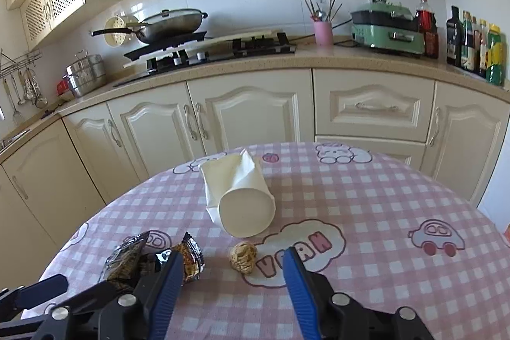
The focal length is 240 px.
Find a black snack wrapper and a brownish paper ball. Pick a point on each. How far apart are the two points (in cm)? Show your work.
Black snack wrapper: pixel (126, 264), depth ≈ 18.9 cm
Brownish paper ball: pixel (243, 262), depth ≈ 18.7 cm
Gap across the image ≈ 10.3 cm
Depth gap = 18.9 − 18.7 = 0.2 cm
Straight-line distance = √(gap across the image² + depth gap²) = √(10.3² + 0.2²) = 10.3 cm
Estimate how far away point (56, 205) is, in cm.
101.0
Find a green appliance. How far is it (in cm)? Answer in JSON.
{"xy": [388, 33], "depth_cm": 50.5}
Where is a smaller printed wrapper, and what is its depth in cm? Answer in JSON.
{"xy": [193, 258], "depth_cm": 19.2}
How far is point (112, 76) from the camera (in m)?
1.372
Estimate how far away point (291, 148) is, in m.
0.330
